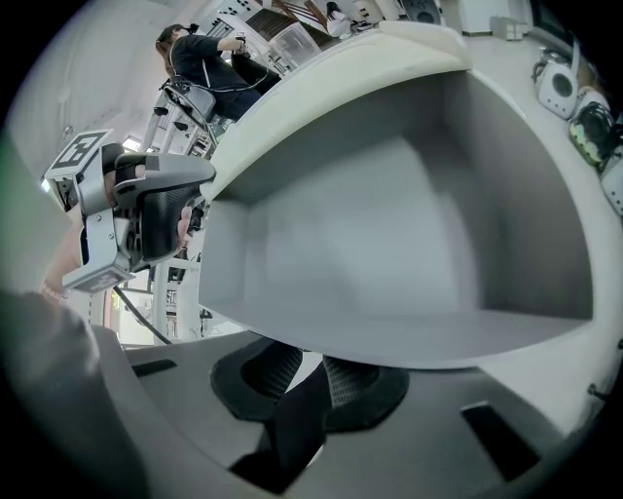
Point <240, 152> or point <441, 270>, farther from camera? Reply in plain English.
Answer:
As for point <240, 152> and point <441, 270>, the farther away is point <240, 152>.
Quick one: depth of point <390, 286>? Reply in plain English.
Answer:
Along the camera's viewing axis, point <390, 286> is 3.5 inches out.
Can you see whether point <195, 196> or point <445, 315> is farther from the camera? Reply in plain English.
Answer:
Between point <195, 196> and point <445, 315>, the more distant from the lens is point <195, 196>.
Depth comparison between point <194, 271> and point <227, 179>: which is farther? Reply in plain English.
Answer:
Of the pair point <194, 271> and point <227, 179>, the one farther out is point <194, 271>.
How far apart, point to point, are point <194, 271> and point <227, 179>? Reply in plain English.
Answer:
The estimated distance from point <227, 179> to point <194, 271> is 37.6 inches.
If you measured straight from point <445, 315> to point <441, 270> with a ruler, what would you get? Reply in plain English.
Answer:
In the real scene, point <445, 315> and point <441, 270> are separated by 1.1 inches, point to point.
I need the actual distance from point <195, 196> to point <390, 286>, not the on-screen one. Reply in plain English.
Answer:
The straight-line distance between point <195, 196> and point <390, 286> is 8.2 inches.
